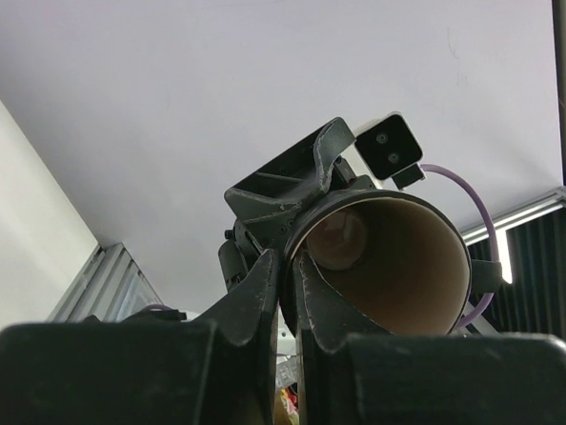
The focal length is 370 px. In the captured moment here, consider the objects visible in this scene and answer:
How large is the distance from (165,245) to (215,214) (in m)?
0.125

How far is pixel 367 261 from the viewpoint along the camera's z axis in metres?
0.199

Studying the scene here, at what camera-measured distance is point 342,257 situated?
0.669ft

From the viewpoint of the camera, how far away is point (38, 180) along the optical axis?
1.877ft

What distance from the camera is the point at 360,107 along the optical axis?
0.694 metres

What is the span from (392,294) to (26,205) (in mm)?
543

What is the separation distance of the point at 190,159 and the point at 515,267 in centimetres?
364.7

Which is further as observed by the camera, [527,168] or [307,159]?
[527,168]

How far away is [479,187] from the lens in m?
0.797

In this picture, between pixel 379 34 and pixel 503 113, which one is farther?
pixel 503 113

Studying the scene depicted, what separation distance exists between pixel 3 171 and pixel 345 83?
0.554 meters

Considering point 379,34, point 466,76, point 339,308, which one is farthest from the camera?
point 466,76

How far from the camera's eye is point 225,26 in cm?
61.2

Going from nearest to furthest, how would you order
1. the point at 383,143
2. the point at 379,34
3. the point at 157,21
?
1. the point at 383,143
2. the point at 157,21
3. the point at 379,34

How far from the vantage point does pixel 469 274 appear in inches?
5.51

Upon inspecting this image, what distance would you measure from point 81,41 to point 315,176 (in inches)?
23.47

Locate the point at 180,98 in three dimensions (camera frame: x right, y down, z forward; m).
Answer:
(-0.180, -0.200, 0.650)

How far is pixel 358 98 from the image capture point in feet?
2.253

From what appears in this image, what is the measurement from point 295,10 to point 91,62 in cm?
34.9

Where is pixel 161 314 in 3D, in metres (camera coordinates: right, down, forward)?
(-0.154, 0.130, 0.471)

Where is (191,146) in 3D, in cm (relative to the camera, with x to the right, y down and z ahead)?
(-17.0, -12.2, 68.6)

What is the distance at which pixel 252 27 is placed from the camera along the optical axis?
61.8cm

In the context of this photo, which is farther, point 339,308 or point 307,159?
point 307,159
